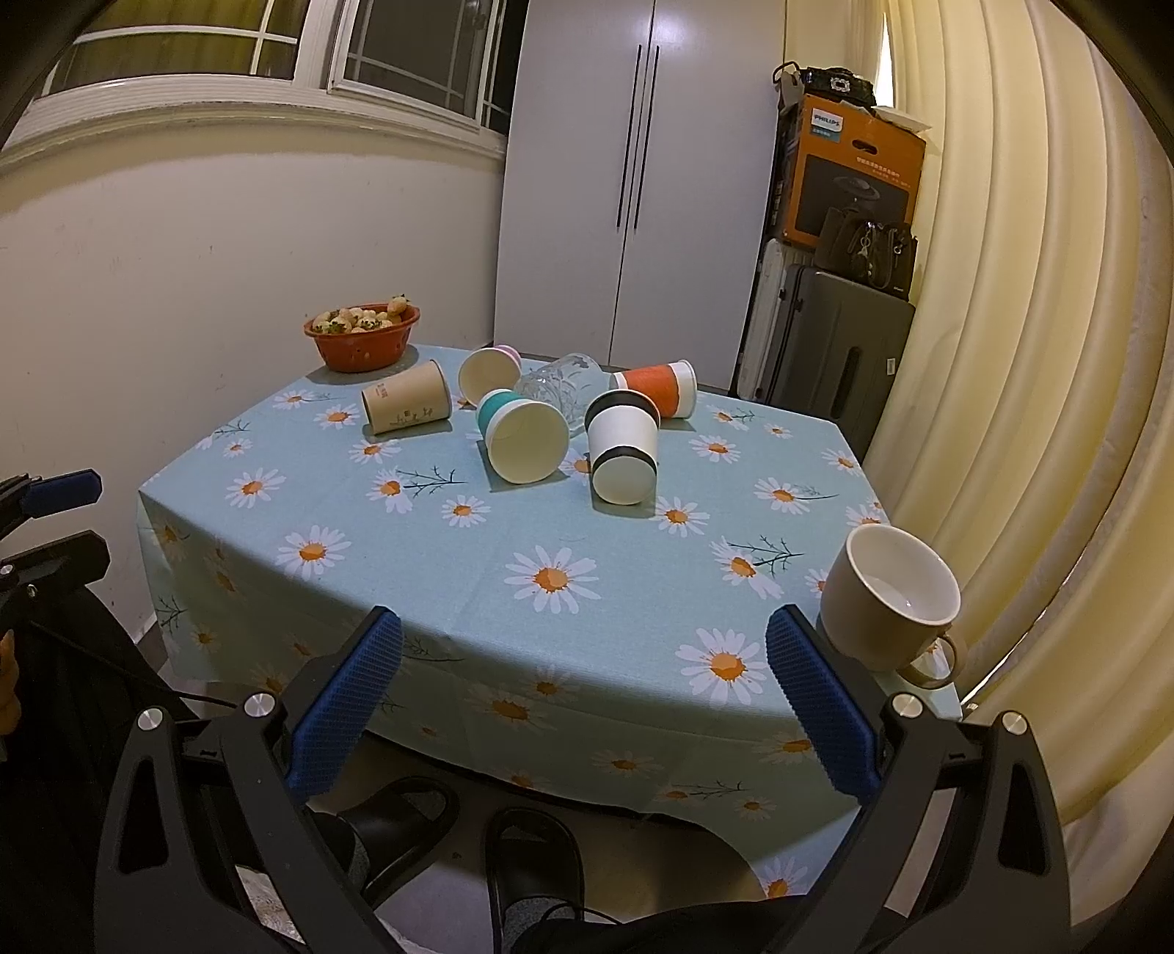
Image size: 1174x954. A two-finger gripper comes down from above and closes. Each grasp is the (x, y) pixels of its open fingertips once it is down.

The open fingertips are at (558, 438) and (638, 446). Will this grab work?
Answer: No

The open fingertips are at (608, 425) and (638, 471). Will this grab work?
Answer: No

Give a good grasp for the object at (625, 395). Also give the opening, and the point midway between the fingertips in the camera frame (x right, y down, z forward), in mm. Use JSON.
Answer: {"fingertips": [[575, 441], [664, 452]], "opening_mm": 81, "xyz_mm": [35, -37, 401]}

